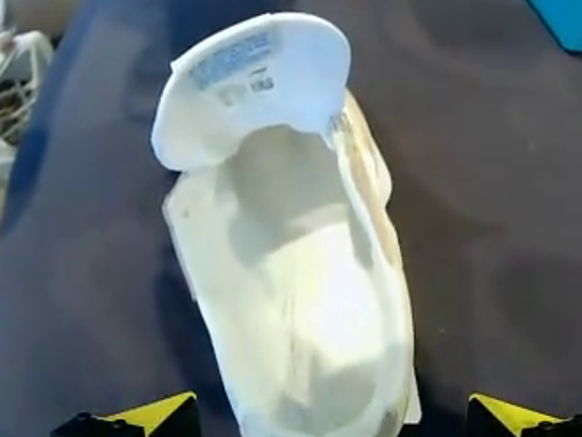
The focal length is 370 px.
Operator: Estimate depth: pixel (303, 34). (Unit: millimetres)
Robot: Close to 116 millimetres.
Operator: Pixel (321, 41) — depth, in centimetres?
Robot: The camera is 11.9 centimetres from pixel (321, 41).
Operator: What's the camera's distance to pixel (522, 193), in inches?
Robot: 9.1 inches.
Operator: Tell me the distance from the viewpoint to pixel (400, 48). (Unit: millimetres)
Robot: 306 millimetres or so.
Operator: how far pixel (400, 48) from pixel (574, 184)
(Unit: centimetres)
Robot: The distance is about 19.0 centimetres.
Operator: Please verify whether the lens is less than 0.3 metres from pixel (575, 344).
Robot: yes
